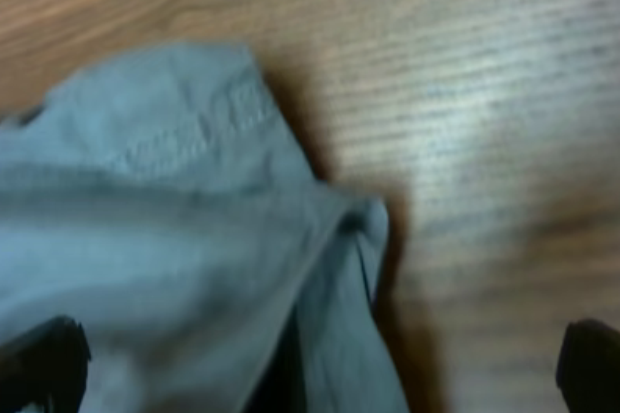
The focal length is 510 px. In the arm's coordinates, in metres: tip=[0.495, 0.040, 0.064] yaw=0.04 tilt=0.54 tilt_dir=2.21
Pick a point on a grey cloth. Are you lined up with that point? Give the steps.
Grey cloth: at (136, 215)
Spot straight below the gripper: (391, 272)
Offset right in the picture ≈ -0.078 m
Offset up in the picture ≈ 0.017 m
Picture right, in the arm's axes = (cos(yaw), sin(yaw)) = (cos(0.04), sin(0.04)) = (0.999, 0.040)
Picture up, in the arm's axes = (-sin(yaw), cos(yaw)) = (-0.040, 0.999)
Move = offset right * picture right + offset up * picture up = -0.078 * (0.999, 0.040) + 0.017 * (-0.040, 0.999) = (-0.079, 0.014) m
Goal = tip + move = (0.495, 0.040) + (-0.079, 0.014) = (0.416, 0.054) m
Distance to move = sqrt((-0.079)^2 + 0.014^2) = 0.080 m
Lined up (within 0.02 m)? 0.080 >= 0.02, so no
